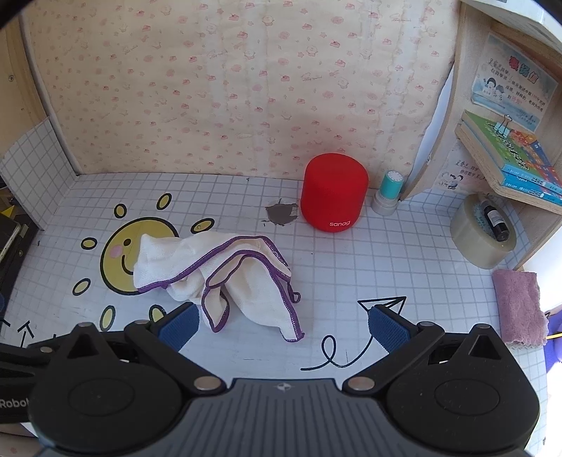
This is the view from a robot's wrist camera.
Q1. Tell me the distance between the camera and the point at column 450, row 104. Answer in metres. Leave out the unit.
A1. 0.232

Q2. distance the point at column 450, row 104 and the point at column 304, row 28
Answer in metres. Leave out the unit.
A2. 0.188

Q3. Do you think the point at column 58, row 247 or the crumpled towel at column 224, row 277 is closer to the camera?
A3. crumpled towel at column 224, row 277

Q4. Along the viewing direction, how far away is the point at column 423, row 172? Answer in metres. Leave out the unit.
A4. 0.318

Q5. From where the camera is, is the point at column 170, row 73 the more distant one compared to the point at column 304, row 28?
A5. yep

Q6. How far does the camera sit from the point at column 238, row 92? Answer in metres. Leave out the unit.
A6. 0.273

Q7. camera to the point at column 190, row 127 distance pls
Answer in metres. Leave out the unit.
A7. 0.320

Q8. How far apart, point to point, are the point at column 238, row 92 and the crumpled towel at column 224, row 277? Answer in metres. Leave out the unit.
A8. 0.215

